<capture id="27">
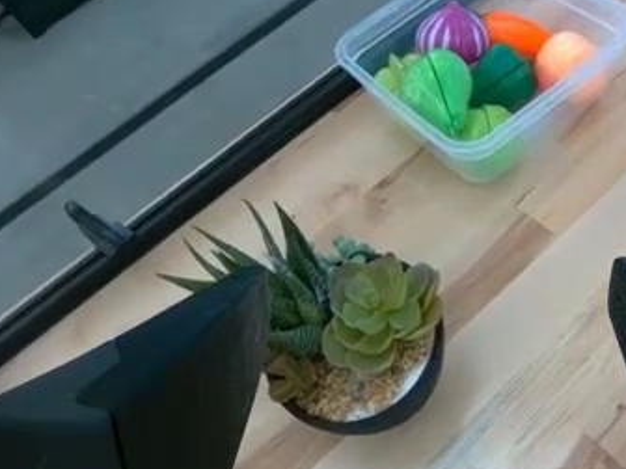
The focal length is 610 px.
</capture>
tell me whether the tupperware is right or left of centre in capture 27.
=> right
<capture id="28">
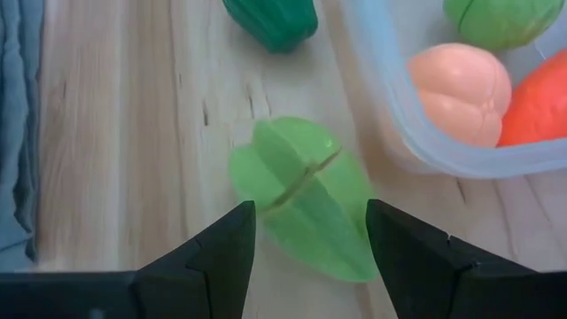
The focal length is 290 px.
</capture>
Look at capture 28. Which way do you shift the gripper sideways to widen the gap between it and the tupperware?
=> left
